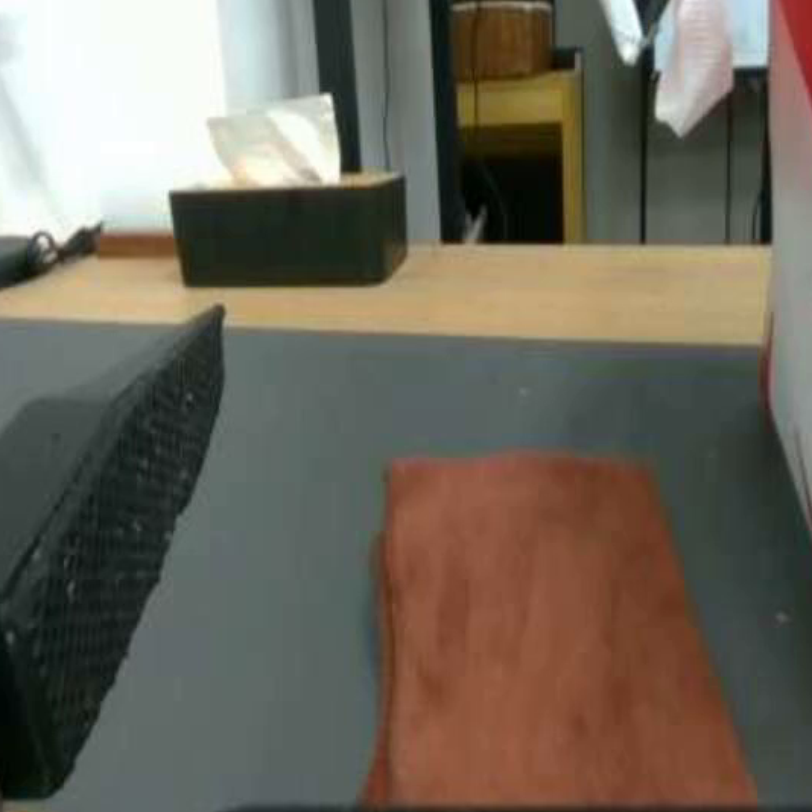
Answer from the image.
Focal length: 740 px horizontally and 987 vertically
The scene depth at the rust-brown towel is 238 millimeters.
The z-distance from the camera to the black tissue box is 761 millimeters.
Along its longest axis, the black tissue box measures 242 millimeters.
